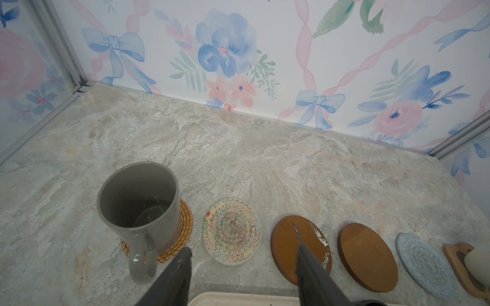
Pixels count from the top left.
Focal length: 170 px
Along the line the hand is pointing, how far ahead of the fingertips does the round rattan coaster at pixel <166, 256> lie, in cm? The round rattan coaster at pixel <166, 256>: 10.9 cm.
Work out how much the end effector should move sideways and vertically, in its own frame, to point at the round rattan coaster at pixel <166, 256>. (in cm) The gripper should go 11.1 cm left and 15.4 cm down.
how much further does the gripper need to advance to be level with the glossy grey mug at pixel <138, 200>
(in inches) 5.5 in or so.
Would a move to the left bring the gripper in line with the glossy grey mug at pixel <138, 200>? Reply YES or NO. YES.
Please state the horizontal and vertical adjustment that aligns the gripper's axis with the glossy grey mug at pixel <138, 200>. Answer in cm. In the gripper frame, pointing the fingers straight at the glossy grey mug at pixel <138, 200> calls for a shift of 14.8 cm left and 7.8 cm down.
